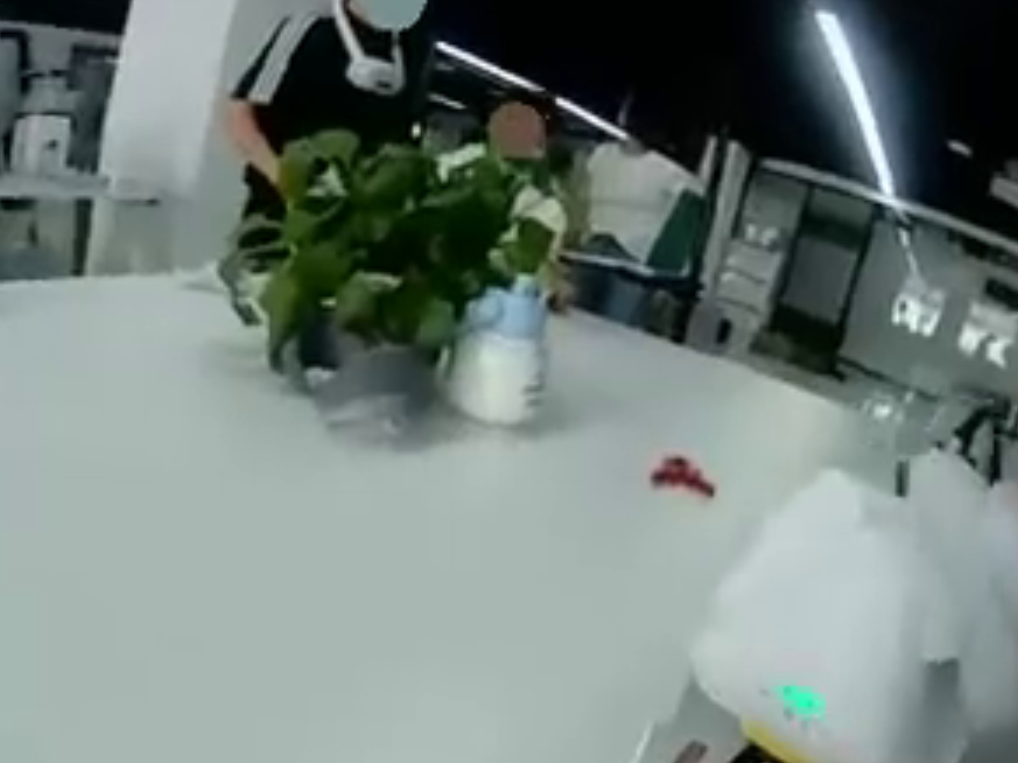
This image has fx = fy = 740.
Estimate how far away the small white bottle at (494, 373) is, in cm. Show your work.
Real size: about 13.5 cm
Edge pixels: (492, 421), (499, 292)
Size in pixels = sqrt((499 - 492)^2 + (421 - 292)^2) = 129 px
Depth = focal length * real size / size in pixels = 740 * 13.5 / 129 = 77.4 cm
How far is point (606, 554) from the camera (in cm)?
55.9
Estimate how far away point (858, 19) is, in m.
3.133
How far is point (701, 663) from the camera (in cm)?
16.3
